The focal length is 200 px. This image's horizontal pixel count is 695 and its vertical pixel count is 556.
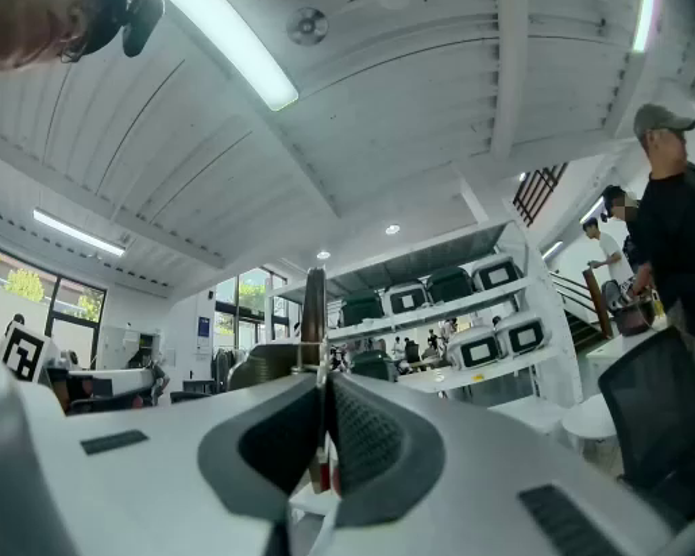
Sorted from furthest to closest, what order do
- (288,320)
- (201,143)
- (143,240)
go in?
(288,320) → (143,240) → (201,143)

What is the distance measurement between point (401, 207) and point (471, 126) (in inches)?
43.25

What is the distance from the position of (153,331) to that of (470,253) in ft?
15.592

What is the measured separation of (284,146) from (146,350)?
3824 mm

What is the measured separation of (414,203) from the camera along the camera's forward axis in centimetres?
205.8

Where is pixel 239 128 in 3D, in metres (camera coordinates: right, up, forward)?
(-0.818, 1.166, 1.221)

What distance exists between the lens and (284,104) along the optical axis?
900mm

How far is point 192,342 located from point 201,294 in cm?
112.7

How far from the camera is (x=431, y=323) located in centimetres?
169.3

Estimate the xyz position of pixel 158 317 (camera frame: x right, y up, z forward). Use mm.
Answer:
(-3515, -785, 2856)

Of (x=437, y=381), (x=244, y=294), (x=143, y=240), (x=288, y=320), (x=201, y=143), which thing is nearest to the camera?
(x=437, y=381)

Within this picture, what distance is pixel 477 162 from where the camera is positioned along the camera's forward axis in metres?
1.863

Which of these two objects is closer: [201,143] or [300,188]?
[201,143]

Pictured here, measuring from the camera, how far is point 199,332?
361.7cm

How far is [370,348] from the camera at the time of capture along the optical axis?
2.969 m

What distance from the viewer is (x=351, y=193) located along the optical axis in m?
2.188

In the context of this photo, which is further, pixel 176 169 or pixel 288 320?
pixel 288 320

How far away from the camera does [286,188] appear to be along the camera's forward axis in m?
1.912

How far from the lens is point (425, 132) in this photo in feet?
5.238

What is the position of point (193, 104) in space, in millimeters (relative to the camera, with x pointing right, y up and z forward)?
(-1071, 1249, 925)

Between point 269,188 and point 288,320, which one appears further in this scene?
point 288,320

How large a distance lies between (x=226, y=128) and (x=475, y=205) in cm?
234.2

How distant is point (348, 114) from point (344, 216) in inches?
43.17
